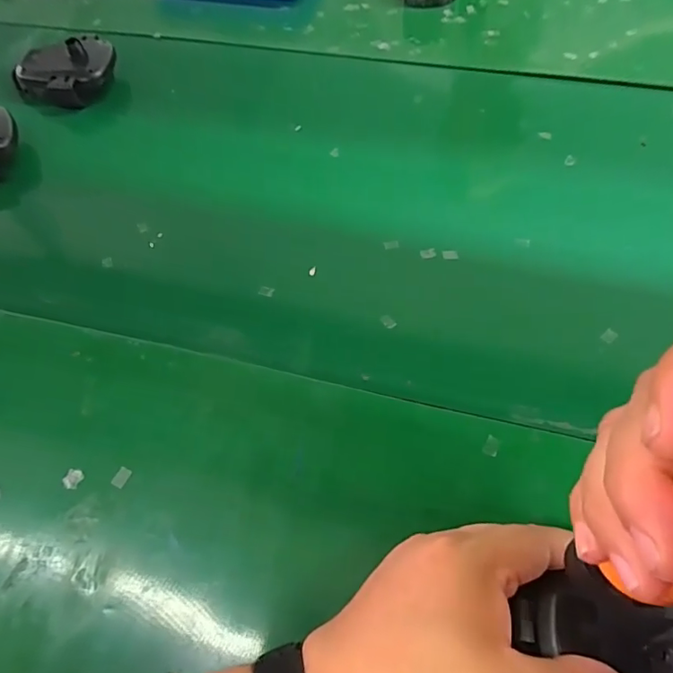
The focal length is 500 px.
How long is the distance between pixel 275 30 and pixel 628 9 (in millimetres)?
404

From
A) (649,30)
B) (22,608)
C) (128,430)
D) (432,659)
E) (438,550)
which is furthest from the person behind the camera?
(649,30)

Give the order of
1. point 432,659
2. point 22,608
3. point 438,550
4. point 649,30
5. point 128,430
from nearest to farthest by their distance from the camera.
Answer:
point 432,659, point 438,550, point 22,608, point 128,430, point 649,30

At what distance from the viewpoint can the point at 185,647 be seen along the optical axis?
27.2 centimetres

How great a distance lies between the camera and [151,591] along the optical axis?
0.944 ft

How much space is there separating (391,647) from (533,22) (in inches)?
25.99

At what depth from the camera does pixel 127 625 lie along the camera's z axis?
0.913 ft

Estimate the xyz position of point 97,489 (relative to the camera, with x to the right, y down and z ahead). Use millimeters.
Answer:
(-156, 100, 318)

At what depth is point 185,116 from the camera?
53.6 centimetres

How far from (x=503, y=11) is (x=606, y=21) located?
11.3 centimetres

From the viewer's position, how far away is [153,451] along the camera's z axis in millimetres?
332

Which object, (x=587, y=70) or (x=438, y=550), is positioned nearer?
(x=438, y=550)

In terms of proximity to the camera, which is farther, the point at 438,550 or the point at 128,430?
the point at 128,430

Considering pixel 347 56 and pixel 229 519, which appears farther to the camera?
pixel 347 56

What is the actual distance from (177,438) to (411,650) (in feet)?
0.686

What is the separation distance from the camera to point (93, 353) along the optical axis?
0.375 m

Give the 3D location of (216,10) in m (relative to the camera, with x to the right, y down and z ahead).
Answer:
(-0.152, -0.409, 0.628)

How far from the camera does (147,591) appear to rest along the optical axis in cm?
28.8

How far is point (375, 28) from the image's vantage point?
611mm

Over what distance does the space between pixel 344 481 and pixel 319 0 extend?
1.973 ft

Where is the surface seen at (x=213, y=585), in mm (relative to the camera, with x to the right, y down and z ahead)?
(-73, 146, 290)

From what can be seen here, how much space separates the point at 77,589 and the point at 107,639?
3.4 centimetres

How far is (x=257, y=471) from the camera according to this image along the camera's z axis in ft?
1.061
